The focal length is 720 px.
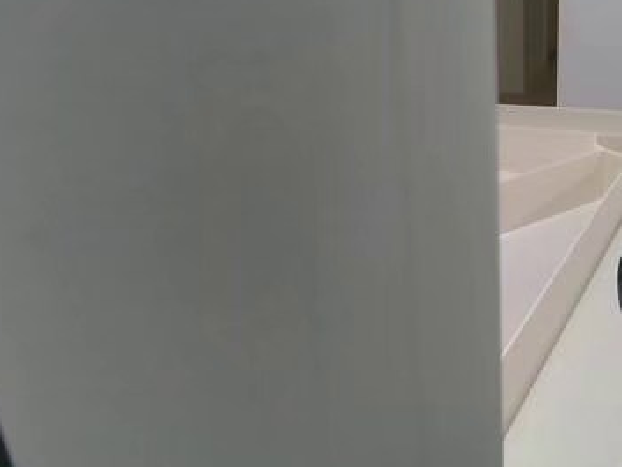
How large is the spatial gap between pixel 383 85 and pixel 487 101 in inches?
0.47

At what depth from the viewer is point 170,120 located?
0.163ft

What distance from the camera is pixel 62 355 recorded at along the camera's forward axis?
0.186ft

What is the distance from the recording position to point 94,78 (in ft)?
0.159

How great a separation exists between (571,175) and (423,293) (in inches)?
18.27

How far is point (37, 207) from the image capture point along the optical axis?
0.052 m

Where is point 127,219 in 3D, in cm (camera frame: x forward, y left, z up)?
(5.2, 1.3, 0.1)

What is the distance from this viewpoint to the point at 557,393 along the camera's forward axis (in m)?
0.290

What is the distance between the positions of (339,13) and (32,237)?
28 millimetres

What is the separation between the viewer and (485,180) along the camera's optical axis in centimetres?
6.2

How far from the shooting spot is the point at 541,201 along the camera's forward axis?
0.466 meters

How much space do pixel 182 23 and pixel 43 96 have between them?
0.011m

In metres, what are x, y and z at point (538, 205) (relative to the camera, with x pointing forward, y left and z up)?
(0.465, -0.151, 0.019)

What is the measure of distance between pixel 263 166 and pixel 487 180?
0.071 feet

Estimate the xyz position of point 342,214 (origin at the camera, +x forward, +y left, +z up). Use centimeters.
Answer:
(5.5, -0.2, 0.2)

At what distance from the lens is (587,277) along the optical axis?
38.1 cm

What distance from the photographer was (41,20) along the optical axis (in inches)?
1.85

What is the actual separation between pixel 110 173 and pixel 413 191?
23 millimetres
